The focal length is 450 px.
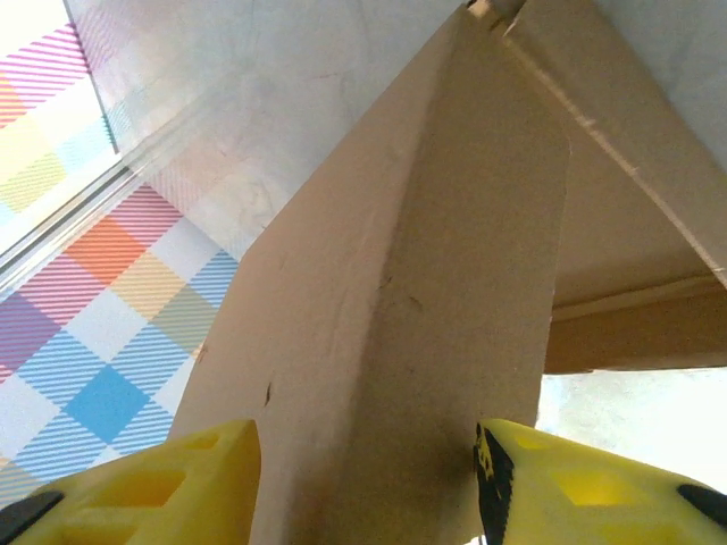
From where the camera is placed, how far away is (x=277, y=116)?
0.340 m

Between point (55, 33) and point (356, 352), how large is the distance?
523 millimetres

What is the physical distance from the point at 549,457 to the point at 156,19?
398mm

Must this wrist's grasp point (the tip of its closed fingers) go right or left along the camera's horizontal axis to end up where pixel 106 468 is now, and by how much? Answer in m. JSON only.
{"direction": "left", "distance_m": 0.042}

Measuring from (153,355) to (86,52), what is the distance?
1.489ft

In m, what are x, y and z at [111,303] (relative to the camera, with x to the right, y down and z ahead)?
(-0.401, 0.048, 0.723)

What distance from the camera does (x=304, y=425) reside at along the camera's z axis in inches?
3.93

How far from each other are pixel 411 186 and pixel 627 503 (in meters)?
0.074

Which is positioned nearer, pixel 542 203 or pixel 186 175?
pixel 542 203

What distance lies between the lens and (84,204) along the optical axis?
722 millimetres

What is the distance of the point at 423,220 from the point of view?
0.106 metres

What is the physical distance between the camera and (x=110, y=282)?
2.389 ft

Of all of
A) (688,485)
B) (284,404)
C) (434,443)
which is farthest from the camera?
(284,404)

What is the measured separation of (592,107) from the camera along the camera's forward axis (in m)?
0.140

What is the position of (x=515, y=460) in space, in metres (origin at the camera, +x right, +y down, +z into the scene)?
(0.025, 0.030, 0.071)

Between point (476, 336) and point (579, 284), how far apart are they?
198mm

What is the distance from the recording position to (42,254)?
2.288ft

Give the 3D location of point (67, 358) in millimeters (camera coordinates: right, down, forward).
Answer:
(-451, 130, 686)

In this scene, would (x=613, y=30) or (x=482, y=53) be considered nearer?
(x=482, y=53)

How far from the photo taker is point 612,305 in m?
0.269

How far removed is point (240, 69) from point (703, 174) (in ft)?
0.953

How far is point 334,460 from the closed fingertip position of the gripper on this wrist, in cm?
1.1

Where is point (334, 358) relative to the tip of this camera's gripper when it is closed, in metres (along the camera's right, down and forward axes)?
(-0.007, -0.016, 0.008)

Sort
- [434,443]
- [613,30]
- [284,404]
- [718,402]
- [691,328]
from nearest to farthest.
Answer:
[434,443] < [284,404] < [613,30] < [691,328] < [718,402]

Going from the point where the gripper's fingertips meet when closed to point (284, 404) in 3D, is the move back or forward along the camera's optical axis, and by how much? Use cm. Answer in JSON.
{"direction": "forward", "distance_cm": 2.3}

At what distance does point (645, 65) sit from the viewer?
0.539 feet
